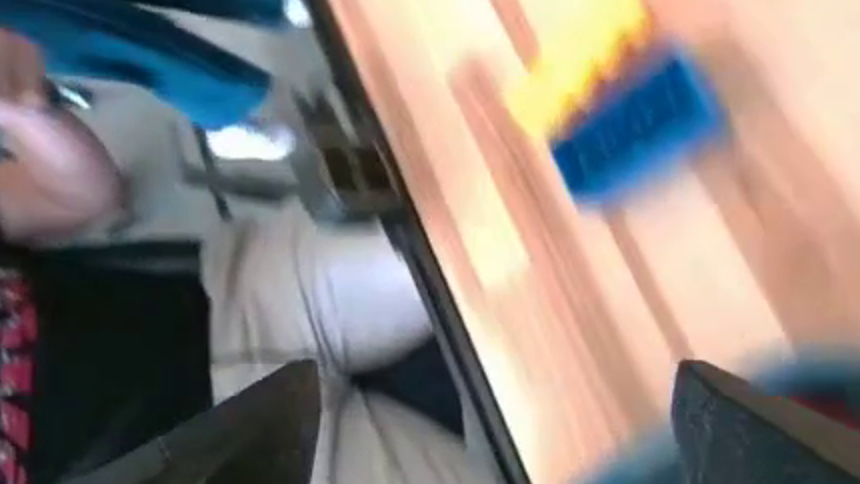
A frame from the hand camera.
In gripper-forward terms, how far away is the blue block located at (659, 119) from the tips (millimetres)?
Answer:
153
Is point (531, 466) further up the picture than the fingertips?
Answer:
no
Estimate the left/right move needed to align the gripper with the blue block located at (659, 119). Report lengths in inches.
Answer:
2.8 right
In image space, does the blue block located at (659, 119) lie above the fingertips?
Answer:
yes
